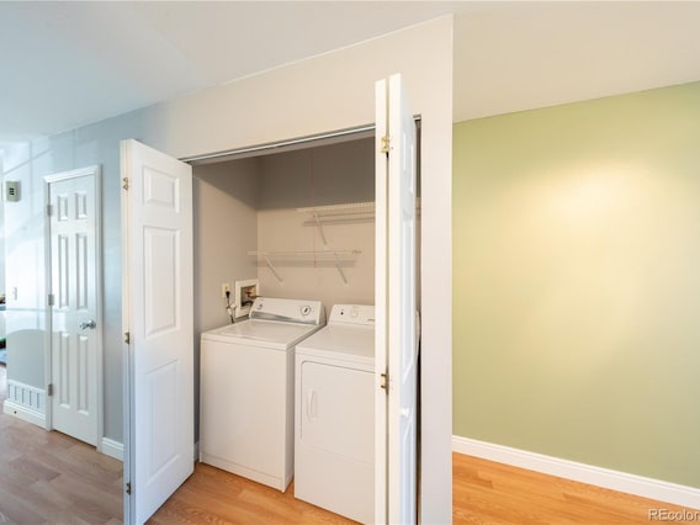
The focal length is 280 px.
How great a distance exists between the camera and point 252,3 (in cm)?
109

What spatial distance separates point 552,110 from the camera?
6.36 feet

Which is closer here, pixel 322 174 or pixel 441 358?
pixel 441 358

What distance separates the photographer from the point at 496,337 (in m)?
2.07

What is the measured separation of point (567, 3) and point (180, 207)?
6.81ft

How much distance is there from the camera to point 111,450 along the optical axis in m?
1.93

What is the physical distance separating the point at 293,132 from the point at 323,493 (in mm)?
1985

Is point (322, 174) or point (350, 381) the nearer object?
point (350, 381)

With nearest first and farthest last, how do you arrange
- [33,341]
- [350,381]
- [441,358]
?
[441,358], [350,381], [33,341]

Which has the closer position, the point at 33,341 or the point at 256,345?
the point at 256,345

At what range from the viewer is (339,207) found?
198cm

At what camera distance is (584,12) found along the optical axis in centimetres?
123

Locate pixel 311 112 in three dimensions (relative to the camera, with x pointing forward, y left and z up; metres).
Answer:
(1.39, 0.20, 0.75)

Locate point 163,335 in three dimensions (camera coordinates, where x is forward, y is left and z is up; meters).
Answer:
(1.50, 1.05, -0.41)

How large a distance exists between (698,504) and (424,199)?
2385 millimetres

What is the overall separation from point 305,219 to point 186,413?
1.64m

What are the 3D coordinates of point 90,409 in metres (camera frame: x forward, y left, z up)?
(2.01, 1.99, -1.12)

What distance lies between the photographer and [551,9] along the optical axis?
1199 millimetres

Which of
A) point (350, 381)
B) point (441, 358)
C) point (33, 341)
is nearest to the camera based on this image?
point (441, 358)

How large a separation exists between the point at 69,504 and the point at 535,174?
357 cm

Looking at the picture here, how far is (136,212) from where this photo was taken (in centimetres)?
133

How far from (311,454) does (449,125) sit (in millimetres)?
1834

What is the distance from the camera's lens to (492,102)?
189 centimetres
